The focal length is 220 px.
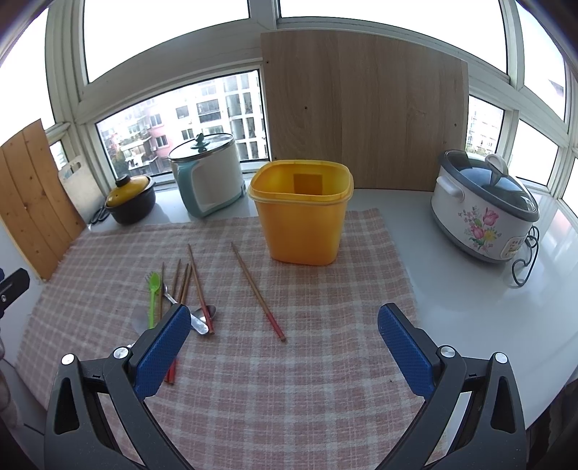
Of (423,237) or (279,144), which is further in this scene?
(279,144)

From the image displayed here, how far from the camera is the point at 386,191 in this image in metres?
0.528

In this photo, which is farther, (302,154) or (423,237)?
(302,154)

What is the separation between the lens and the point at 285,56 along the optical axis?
0.371 meters

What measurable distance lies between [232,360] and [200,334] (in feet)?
0.215

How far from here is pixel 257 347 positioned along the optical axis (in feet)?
0.888

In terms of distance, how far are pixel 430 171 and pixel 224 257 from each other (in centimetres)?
56.1

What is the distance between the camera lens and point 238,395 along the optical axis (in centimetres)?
22.2

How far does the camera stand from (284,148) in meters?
0.500

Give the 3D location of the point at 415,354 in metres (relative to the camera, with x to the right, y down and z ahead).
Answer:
(0.051, 0.044, 0.068)

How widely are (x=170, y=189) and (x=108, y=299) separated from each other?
0.412 metres

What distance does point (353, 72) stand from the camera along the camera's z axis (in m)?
0.379

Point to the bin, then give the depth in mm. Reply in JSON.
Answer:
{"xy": [302, 213], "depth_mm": 285}

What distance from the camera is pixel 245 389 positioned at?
22.7 centimetres

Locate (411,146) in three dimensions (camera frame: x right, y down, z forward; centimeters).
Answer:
(32.2, -23.7, 46.3)

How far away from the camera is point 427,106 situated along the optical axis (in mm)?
394

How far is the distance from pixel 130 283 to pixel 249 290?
25.6 cm
